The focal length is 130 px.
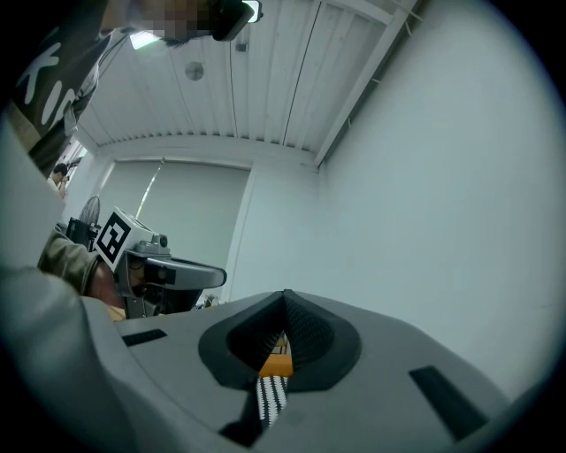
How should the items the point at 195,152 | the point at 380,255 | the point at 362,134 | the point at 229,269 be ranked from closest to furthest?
the point at 380,255
the point at 362,134
the point at 229,269
the point at 195,152

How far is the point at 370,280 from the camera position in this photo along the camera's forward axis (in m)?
0.74

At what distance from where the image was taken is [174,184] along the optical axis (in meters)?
1.65

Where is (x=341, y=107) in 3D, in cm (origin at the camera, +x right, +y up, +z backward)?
(62.7, 127.9, -110.2)

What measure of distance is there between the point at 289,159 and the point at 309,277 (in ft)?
5.25

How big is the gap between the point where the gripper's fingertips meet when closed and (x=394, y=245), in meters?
0.81

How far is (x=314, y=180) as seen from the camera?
1829mm

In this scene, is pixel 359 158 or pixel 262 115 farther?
pixel 262 115

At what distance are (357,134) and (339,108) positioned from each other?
0.41 metres

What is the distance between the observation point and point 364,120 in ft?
3.18

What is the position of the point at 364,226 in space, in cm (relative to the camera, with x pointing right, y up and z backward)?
(59.8, -1.1, -90.1)

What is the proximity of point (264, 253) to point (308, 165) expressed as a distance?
1393mm

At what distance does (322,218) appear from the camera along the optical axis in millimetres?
1599

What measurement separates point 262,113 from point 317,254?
1860 millimetres

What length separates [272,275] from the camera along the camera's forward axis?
1.40 m

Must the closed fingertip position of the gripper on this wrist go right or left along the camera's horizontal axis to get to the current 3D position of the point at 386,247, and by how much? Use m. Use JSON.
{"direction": "right", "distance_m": 0.616}

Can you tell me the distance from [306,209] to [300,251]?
0.55 m

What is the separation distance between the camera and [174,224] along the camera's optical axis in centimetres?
151.4

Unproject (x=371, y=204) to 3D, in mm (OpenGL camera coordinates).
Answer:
(633, 148, -856)

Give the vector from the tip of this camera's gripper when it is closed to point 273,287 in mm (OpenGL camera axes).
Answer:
(-103, -622, -1254)

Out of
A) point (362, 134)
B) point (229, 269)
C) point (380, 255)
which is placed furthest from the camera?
point (229, 269)

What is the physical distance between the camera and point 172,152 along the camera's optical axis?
5.273 ft

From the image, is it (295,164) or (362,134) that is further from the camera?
(295,164)

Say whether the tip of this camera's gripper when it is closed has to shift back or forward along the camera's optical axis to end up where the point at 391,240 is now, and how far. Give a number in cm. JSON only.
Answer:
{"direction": "forward", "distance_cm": 54.2}

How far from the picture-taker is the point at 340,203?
1.31 meters

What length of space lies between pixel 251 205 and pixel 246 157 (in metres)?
0.75

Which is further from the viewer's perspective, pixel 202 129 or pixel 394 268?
pixel 202 129
